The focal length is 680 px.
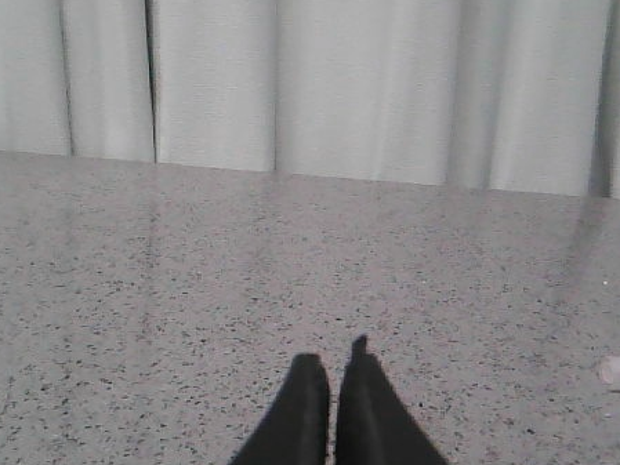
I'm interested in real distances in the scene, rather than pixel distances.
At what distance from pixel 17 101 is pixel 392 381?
1.466 feet

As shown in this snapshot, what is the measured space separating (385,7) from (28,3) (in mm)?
296

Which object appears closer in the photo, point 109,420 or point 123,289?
point 109,420

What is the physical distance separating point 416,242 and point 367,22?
21.7 centimetres

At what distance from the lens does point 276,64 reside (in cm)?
61.1

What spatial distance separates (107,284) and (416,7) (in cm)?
33.4

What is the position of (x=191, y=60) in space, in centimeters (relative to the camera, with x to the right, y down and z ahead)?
(-10.1, -14.7, 58.1)

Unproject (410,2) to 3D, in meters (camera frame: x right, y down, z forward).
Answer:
(0.082, -0.188, 0.546)

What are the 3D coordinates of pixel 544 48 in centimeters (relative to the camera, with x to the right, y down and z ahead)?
(20.0, -15.7, 57.1)

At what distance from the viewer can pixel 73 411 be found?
27.8 centimetres

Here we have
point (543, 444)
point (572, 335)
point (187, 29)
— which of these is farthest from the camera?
point (187, 29)

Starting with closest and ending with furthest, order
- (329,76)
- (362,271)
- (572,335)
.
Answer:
(572,335) < (362,271) < (329,76)

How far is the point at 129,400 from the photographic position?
286 mm

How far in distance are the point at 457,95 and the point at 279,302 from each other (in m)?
0.325

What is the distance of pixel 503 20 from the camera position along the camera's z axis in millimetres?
585

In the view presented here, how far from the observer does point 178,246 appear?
440 millimetres

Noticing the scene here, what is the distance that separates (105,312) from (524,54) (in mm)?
410

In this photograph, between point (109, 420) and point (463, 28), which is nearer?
point (109, 420)

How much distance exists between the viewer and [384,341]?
343mm

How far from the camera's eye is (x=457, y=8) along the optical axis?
563 mm

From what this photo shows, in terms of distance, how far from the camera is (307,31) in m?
0.605

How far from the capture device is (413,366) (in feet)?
1.065
